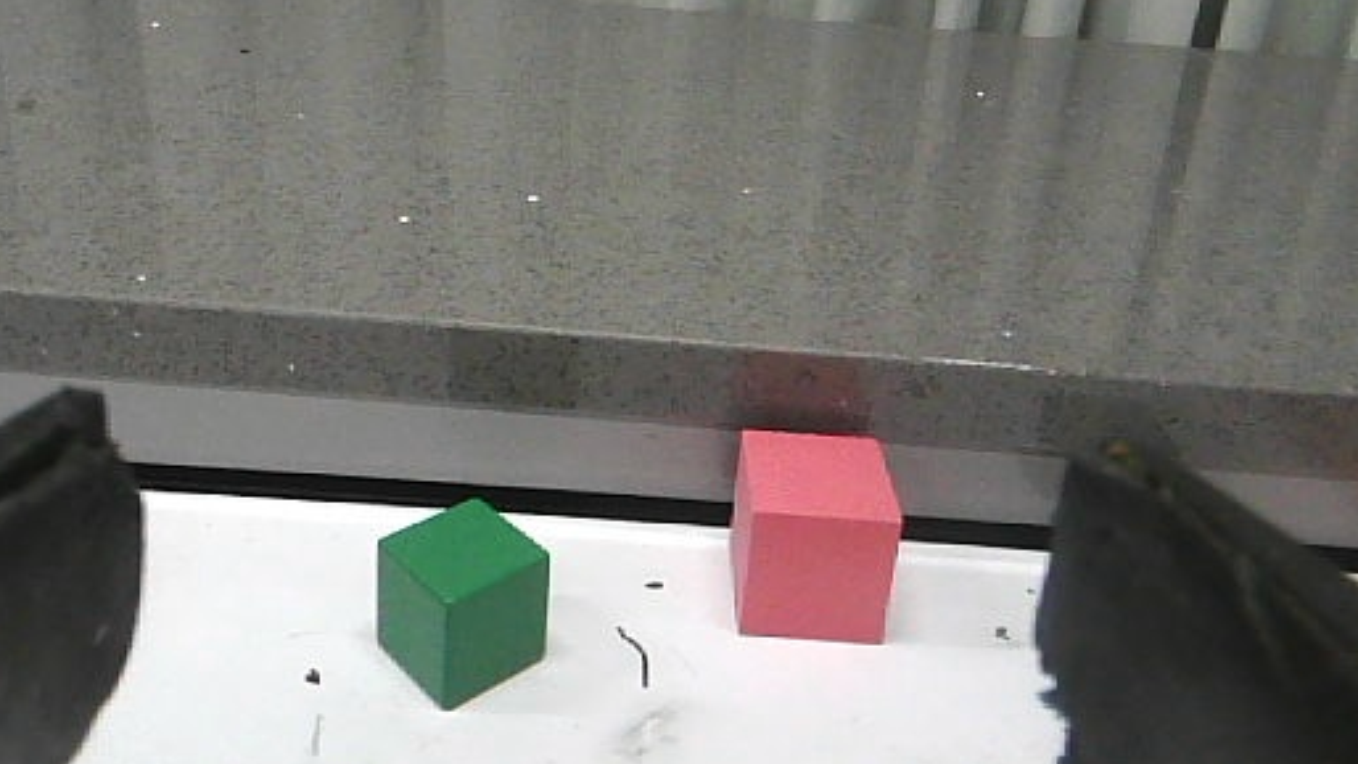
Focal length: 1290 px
Toward which side of the frame must the pink cube at (817,514) be moved to get to the green cube at (458,580)? Pick left or right.
a. left
b. right
a. left
In this gripper camera view, is the green cube at (458,580) too wide to fit between fingers that open to 20 cm?
a. No
b. Yes
a. No
